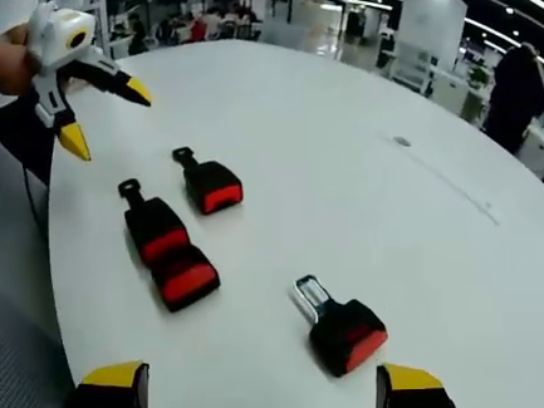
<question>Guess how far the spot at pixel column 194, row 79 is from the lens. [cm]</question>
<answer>Maybe 71.8 centimetres.</answer>
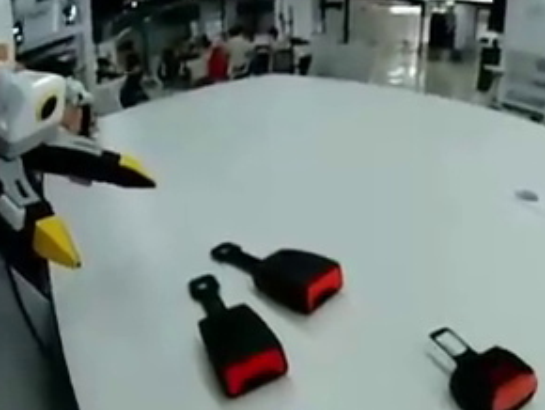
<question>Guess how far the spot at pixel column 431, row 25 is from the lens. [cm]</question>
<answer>Maybe 477.3 centimetres.</answer>
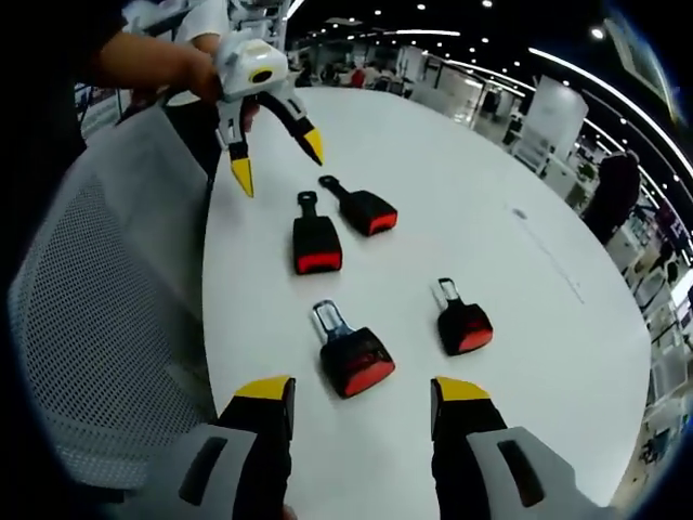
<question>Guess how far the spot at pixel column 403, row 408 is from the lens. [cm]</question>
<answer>Maybe 17.4 centimetres.</answer>
